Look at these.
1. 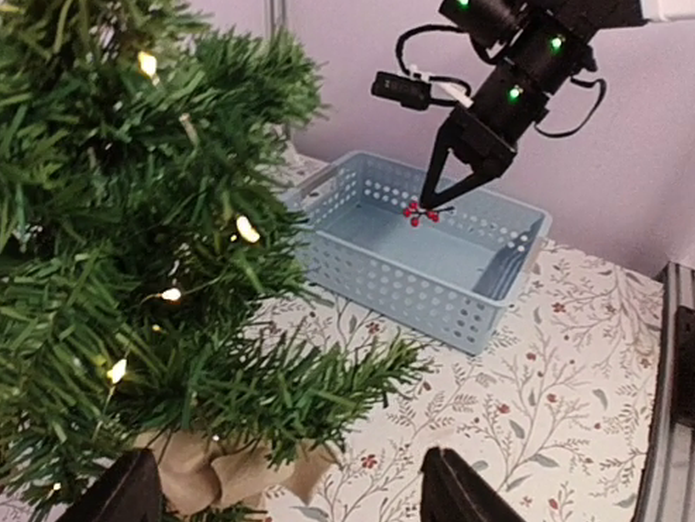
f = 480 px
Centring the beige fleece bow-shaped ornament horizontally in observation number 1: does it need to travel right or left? Right
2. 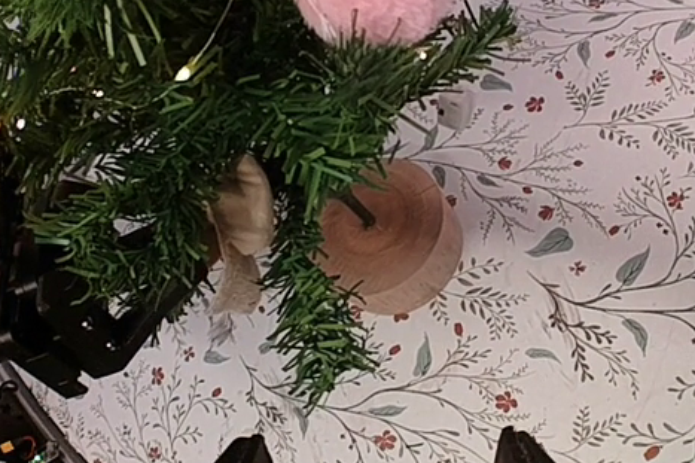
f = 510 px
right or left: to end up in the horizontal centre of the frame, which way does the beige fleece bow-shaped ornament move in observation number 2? Right
